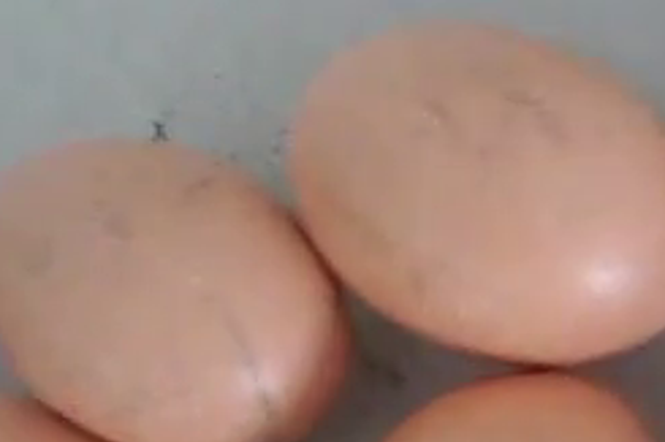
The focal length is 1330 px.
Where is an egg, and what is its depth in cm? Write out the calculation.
Location: (492, 185)
Opposite edges: (444, 342), (555, 51)
Apparent span = sqrt((555 - 444)^2 + (342 - 51)^2) = 311 px
Actual span ≈ 4.1 cm
Depth = focal length * actual span / apparent span = 1330 * 4.1 / 311 = 17.5 cm
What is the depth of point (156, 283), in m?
0.172
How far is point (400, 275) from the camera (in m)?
0.170
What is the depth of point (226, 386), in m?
0.174
